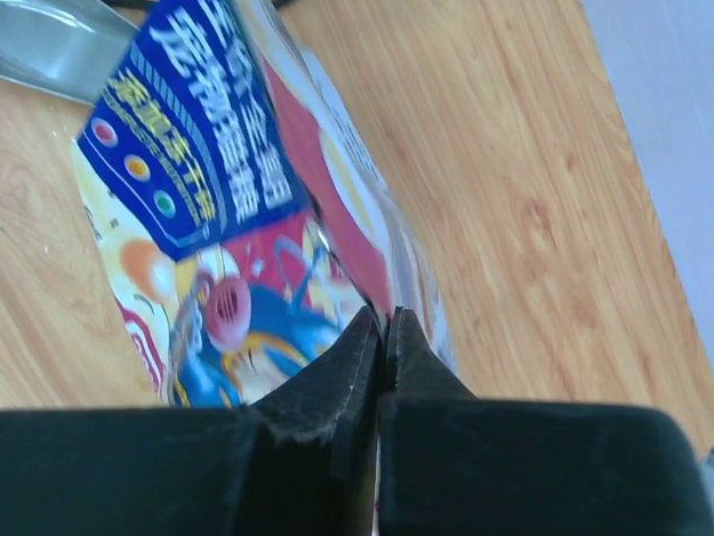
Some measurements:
(1) When you look at this picture and think about how far things are from the camera, which would you say is nearer, the spot at pixel (243,300) or the spot at pixel (352,186)?
Solution: the spot at pixel (352,186)
(2) Is the spot at pixel (401,423) nearer to the point the photo was taken from than the spot at pixel (643,253)? Return a boolean.
Solution: true
(3) What's the camera's distance to the spot at pixel (630,295)? In m, please.
Solution: around 0.519 m
(4) what is distance of the spot at pixel (564,40) to the camera
In m, please.
Solution: around 0.488 m
(5) please estimate depth for the spot at pixel (574,65)
In m, please.
Solution: around 0.492 m
